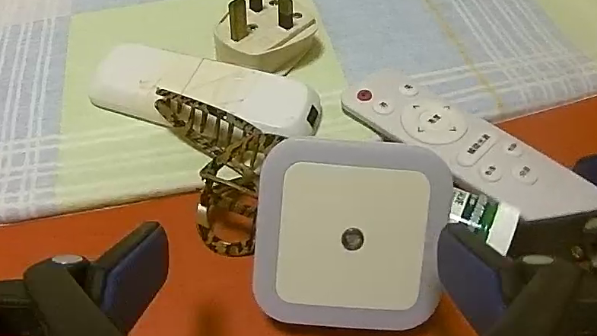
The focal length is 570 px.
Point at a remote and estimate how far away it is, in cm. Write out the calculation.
Position in the image: (127, 85)
Opposite edges: (95, 72), (319, 121)
Apparent size = √((319 − 95)² + (121 − 72)²) = 229 px
Physical size ≈ 11.5 cm
Distance from the camera = focal length × physical size ÷ apparent size = 570 × 11.5 ÷ 229 = 28.6 cm
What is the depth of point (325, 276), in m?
0.187
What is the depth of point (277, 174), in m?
0.190
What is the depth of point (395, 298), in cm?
18.6
